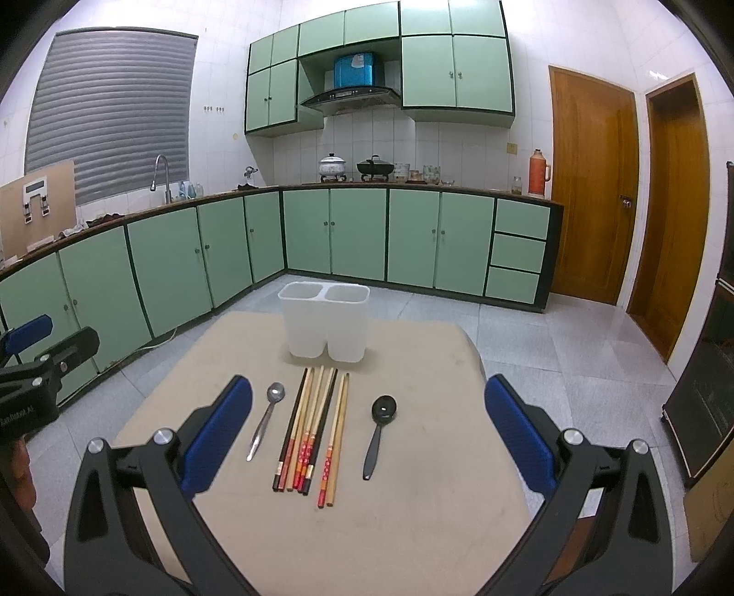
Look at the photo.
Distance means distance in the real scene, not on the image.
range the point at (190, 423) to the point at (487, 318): 1.80m
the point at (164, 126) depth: 1.37m
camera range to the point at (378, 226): 1.95m
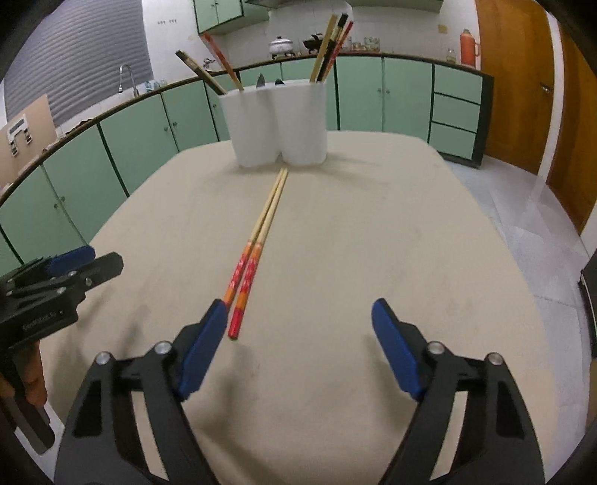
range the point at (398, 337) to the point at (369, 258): 0.10m
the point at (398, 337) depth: 0.08m
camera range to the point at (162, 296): 0.17m
